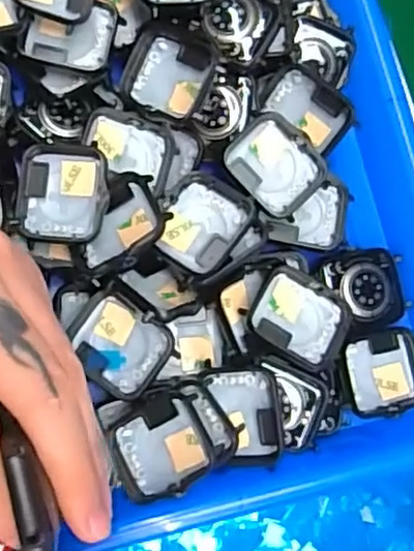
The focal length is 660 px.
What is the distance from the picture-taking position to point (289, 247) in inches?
12.29

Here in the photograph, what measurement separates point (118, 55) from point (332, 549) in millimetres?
251

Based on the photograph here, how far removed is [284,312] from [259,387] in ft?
0.120

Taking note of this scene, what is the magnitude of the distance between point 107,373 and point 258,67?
0.157 meters

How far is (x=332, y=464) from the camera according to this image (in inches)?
11.85

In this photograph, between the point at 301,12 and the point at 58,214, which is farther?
the point at 301,12

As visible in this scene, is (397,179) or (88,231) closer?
(88,231)

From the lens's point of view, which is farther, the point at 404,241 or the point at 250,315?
the point at 404,241

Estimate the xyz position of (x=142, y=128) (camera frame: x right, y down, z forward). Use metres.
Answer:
(-0.030, -0.069, 0.305)

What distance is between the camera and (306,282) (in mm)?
307

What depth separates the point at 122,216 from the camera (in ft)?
0.948

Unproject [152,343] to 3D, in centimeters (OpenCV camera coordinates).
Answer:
(-2.4, 3.0, 29.2)

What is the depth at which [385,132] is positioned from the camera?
1.064 feet

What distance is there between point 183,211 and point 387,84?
0.388ft

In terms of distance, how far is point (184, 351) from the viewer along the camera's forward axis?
31.2 centimetres

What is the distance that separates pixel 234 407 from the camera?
300mm

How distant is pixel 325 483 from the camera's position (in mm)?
296

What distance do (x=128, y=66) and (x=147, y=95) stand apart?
0.69 inches

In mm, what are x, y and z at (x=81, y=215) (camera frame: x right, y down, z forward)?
(-55, -26, 285)

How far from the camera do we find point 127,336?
0.298 metres

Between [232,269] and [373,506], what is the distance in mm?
131
